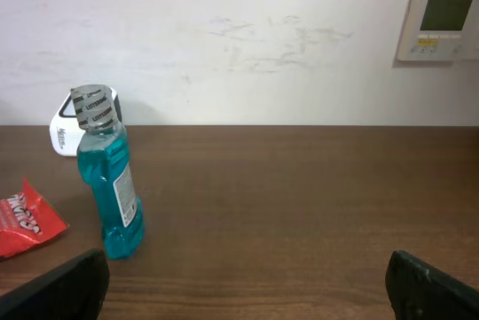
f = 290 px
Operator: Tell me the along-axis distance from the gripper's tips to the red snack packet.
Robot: 0.180 meters
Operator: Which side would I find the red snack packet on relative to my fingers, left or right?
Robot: Left
